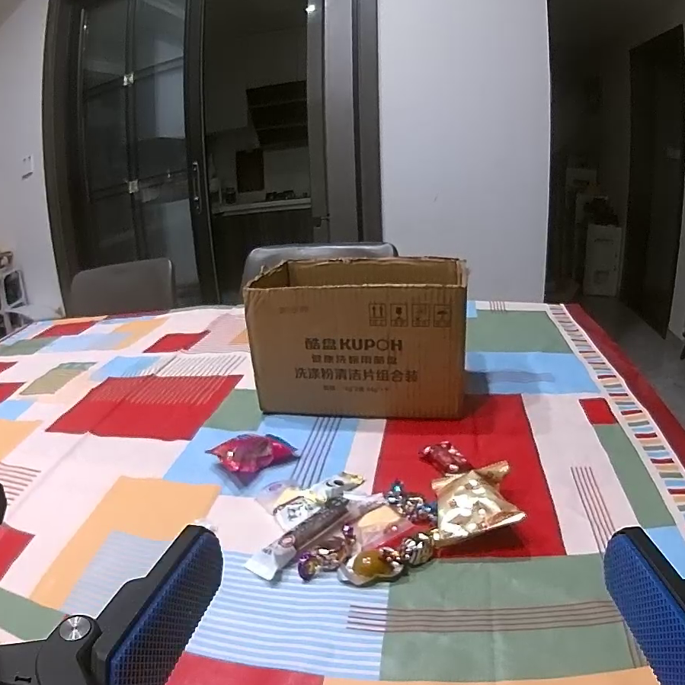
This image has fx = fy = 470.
If x runs from the photo's left edge rightward, is the gold packet @ <474, 500>'s x minus the red packet @ <251, 453>'s x negative?
=> no
If a hand at the photo's centre retreats from the gold packet @ <474, 500>, does it go right or left?
=> left
